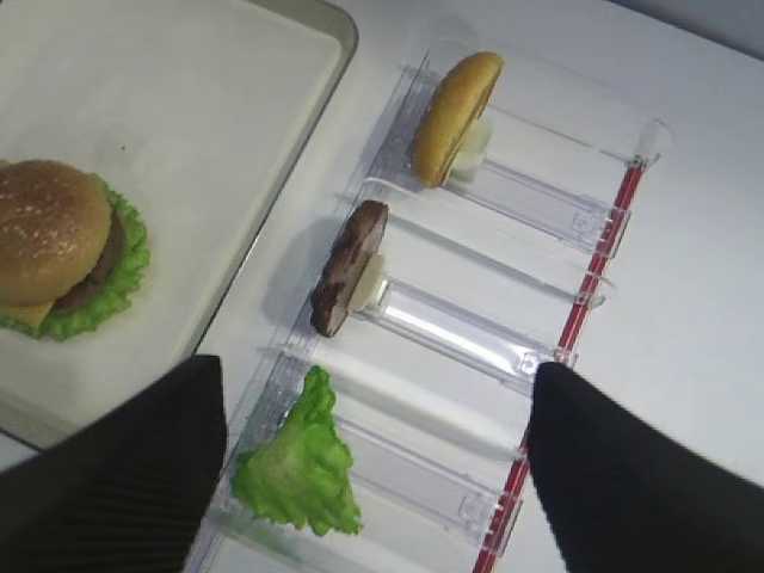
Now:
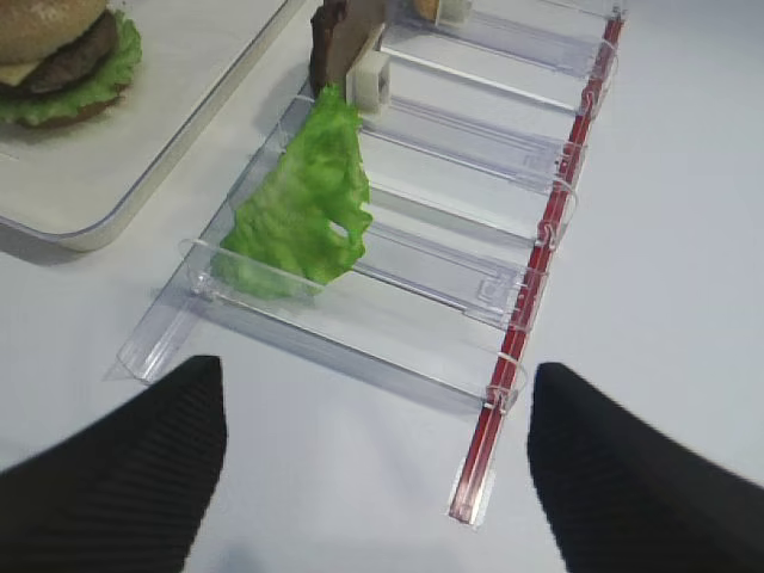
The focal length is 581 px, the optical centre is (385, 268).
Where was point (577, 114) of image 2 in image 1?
[575, 299]
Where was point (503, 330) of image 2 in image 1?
[477, 551]
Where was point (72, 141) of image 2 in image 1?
[98, 335]
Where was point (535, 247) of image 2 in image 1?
[515, 462]
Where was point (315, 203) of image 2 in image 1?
[315, 497]
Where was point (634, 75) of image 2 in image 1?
[641, 246]
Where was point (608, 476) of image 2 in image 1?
on the gripper
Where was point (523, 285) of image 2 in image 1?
[499, 508]
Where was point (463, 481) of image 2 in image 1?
out of view
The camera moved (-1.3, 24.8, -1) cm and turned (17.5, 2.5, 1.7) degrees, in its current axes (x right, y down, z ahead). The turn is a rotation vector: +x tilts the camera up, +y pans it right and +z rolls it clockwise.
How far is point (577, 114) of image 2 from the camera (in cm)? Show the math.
Same point in image 1: (575, 299)
Lens distortion: small
With the camera's turn undone = (575, 299) rotated by (-17.5, -2.5, -1.7) degrees = (562, 478)
Shift in y = 478 − 114 = 364 px
Pixels from centre = 478 − 268 = 210 px
Depth = (focal length × move down − pixels from centre × move ahead) ÷ shift = (581 × 24.8 − 210 × (-1)) ÷ 364 = (14408.8 − (-210)) ÷ 364 = 14618.8 ÷ 364 = 40.2 cm
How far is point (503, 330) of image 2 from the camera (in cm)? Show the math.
Same point in image 1: (477, 551)
Lens distortion: small
With the camera's turn undone = (477, 551) rotated by (-17.5, -2.5, -1.7) degrees = (483, 812)
Shift in y = 812 − 330 = 482 px
Pixels from centre = 812 − 268 = 544 px
Depth = (focal length × move down − pixels from centre × move ahead) ÷ shift = (581 × 24.8 − 544 × (-1)) ÷ 482 = (14408.8 − (-544)) ÷ 482 = 14952.8 ÷ 482 = 31.0 cm
